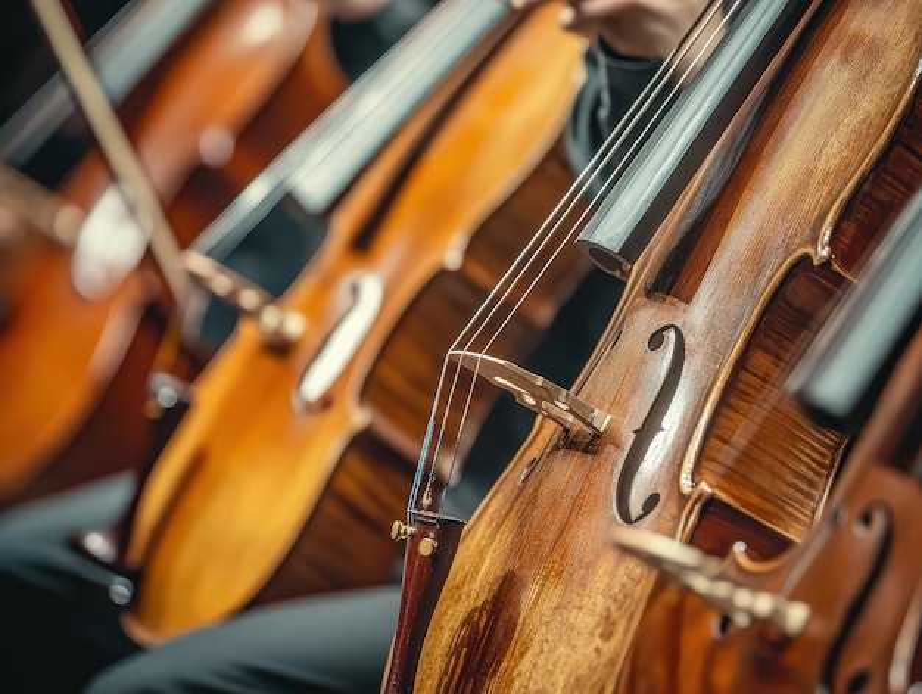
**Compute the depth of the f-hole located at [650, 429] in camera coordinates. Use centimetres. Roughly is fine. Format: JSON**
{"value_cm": 93}

